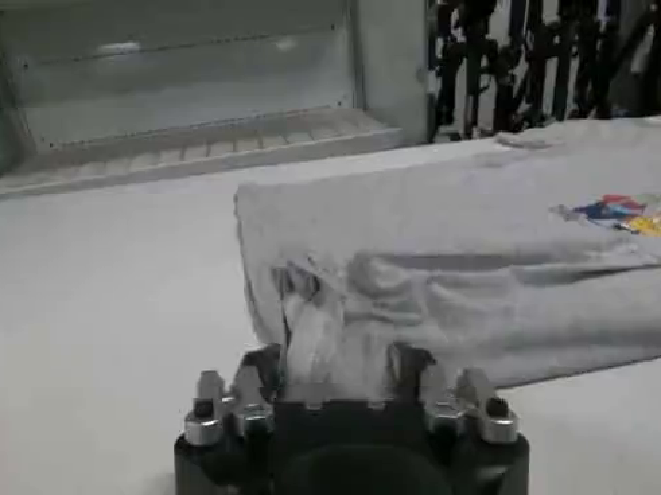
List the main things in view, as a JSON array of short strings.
["black gripper with metal bolts", "light grey fabric garment", "white surface", "pale open-fronted box-like object with a ridged edge", "dark equipment in the background"]
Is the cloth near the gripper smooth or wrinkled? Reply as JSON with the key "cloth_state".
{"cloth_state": "wrinkled"}
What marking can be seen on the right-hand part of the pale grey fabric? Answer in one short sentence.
There is a small multicoloured design with red, blue and yellow in it.
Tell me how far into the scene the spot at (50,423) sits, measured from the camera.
20.9 cm
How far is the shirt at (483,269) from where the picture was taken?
29.9 cm
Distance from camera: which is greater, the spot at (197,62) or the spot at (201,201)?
the spot at (197,62)
